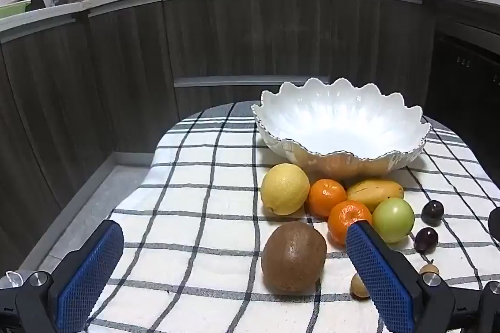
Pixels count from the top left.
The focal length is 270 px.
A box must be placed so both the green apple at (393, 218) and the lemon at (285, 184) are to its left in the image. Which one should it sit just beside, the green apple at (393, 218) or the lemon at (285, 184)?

The green apple

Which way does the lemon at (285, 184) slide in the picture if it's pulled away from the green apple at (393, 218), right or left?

Left

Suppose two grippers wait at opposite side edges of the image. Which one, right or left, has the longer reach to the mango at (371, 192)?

Left

